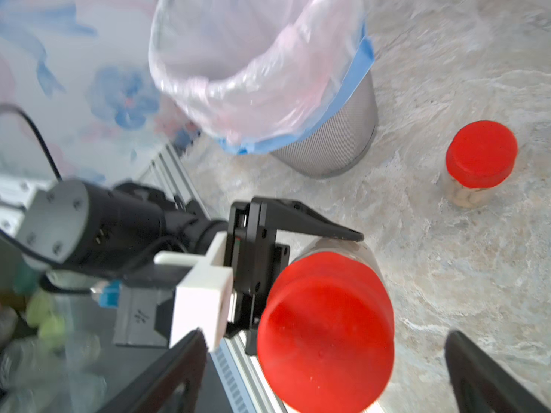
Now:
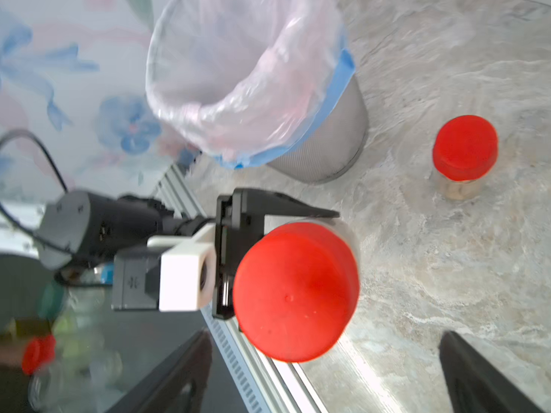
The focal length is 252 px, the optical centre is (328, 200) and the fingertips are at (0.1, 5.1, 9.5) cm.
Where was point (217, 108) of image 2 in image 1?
[227, 85]
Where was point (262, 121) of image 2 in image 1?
[274, 105]
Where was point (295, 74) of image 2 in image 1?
[314, 57]
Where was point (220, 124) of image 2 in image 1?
[229, 102]
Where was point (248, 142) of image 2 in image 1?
[255, 126]
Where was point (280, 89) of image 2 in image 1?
[297, 72]
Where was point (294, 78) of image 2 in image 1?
[312, 62]
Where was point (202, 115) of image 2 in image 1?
[209, 91]
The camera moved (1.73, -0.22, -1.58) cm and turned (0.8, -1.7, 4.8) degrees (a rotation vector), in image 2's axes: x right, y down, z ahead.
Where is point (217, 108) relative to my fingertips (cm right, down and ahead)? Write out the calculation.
Match in image 1: (227, 85)
Lens distortion: small, but non-square pixels can throw off triangulation
Depth by eye: about 25.1 cm
Right of the camera: about -11.1 cm
Down from the camera: about -8.5 cm
From the fingertips = (right, down, depth) - fingertips = (-11.1, -8.5, 25.1) - (0.1, 5.1, 9.5) = (-11.2, -13.6, 15.6) cm
Between the fingers? no
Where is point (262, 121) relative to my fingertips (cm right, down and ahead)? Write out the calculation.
Match in image 1: (274, 105)
Lens distortion: small
Without the rotation = (274, 105) rotated by (-0.8, 1.7, -4.8) degrees = (275, 114)
Disparity in x = 275 - 262 = 13 px
Pixels from centre = 275 - 328 = -53 px
Depth = (focal length * move right - pixels from centre * move ahead) / disparity = (252 * 1.73 - (-53) * (-1.58)) / 13 = (435.96 - 83.74) / 13 = 352.22 / 13 = 27.1 cm
Right of the camera: about -7.1 cm
Down from the camera: about -7.9 cm
From the fingertips = (right, down, depth) - fingertips = (-7.1, -7.9, 27.1) - (0.1, 5.1, 9.5) = (-7.2, -13.0, 17.6) cm
Between the fingers? no
